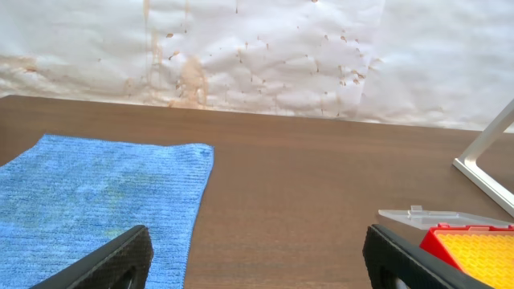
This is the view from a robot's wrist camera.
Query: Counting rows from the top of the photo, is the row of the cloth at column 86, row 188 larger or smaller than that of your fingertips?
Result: The row number is smaller for the cloth at column 86, row 188.
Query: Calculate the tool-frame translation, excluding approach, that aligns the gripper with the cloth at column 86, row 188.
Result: It's 23.6 cm left and 13.3 cm down in the gripper's frame.
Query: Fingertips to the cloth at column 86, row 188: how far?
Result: Looks like 33.7 cm.
